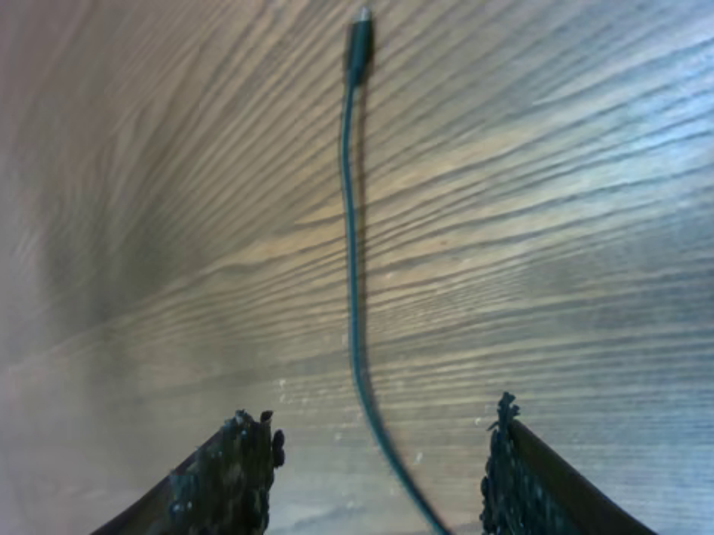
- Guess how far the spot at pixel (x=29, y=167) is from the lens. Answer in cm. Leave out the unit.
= 48.9
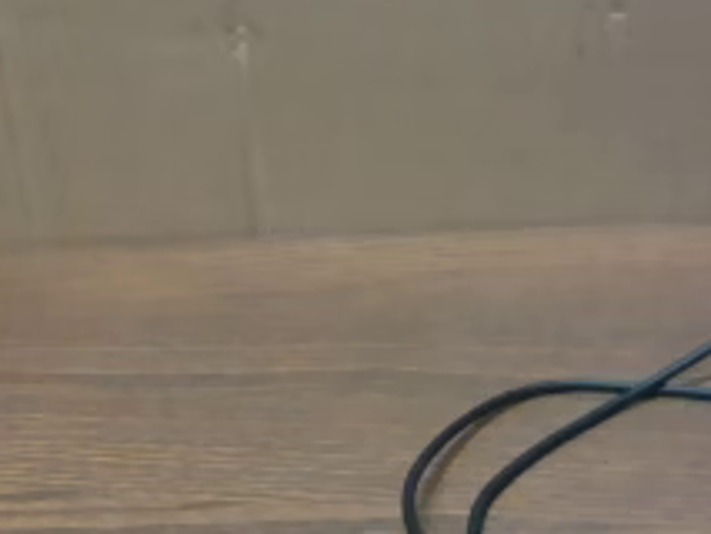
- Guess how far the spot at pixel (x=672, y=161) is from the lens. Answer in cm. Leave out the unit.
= 61.4
